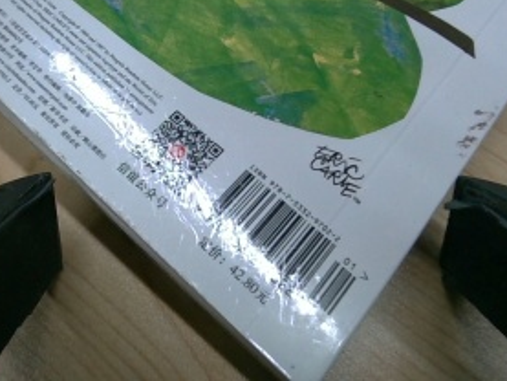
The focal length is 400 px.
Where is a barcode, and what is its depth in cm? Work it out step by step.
Pixel: (286, 237)
Edge pixels: (225, 190), (345, 293)
Span in pixels = √((345 − 225)² + (293 − 190)²) = 158 px
Real span ≈ 3.2 cm
Distance = focal length × real span ÷ span in pixels = 400 × 3.2 ÷ 158 = 8.1 cm
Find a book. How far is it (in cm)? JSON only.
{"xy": [264, 85], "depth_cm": 9.8}
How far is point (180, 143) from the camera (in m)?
0.091
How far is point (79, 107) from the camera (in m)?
0.094
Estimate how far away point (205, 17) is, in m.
0.106
